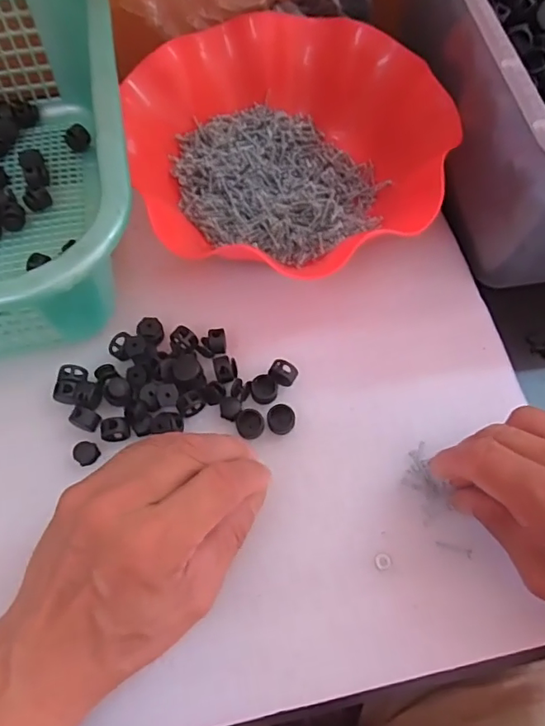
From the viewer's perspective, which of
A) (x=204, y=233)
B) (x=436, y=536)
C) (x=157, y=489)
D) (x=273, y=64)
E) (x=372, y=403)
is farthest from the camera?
(x=273, y=64)

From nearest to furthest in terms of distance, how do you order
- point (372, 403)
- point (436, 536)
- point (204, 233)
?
1. point (436, 536)
2. point (372, 403)
3. point (204, 233)

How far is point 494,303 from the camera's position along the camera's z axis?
1.189 ft

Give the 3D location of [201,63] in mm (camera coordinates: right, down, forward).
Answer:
(-53, -223, 386)

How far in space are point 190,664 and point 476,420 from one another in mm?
214

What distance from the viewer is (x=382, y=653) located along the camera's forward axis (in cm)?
26.1

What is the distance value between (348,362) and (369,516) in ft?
0.332

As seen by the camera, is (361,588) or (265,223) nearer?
(361,588)

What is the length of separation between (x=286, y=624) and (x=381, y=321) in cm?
20.1

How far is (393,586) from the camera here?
10.82 inches

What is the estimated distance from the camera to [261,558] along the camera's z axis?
0.282m

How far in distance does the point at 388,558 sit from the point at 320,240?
20.5cm

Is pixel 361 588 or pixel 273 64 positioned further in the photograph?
pixel 273 64

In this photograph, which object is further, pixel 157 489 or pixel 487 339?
pixel 487 339

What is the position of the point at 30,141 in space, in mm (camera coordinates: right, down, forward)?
(-198, -181, 423)

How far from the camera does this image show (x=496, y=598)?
0.880 ft

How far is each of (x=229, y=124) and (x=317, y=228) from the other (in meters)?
0.114

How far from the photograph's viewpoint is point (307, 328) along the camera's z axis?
0.348 m

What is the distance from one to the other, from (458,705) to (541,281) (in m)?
0.318

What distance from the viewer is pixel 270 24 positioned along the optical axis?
393 millimetres

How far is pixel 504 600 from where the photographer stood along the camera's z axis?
0.267 m

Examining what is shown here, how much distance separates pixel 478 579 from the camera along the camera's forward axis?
0.274m

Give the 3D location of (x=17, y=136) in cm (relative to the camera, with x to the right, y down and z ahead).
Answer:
(-20.8, -18.5, 42.2)
